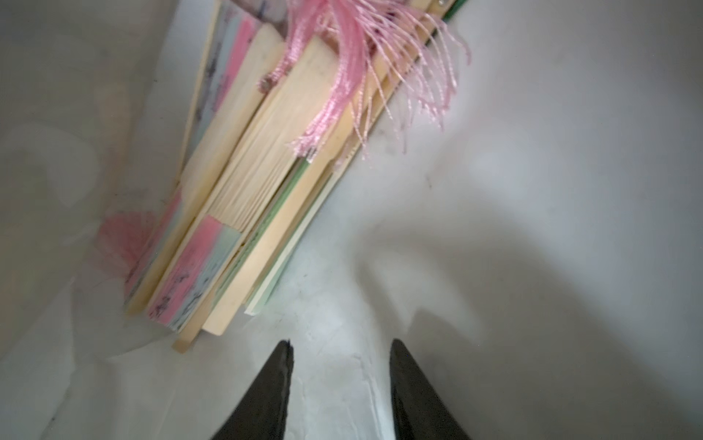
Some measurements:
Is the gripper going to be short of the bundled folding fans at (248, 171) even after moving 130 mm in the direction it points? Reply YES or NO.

NO

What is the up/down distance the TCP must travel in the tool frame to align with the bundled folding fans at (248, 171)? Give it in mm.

Shift 50 mm up to line up.

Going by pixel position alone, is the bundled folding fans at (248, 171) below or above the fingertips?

In the image, the bundled folding fans at (248, 171) is above the fingertips.

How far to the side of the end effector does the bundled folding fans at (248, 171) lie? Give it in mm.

Around 51 mm left.

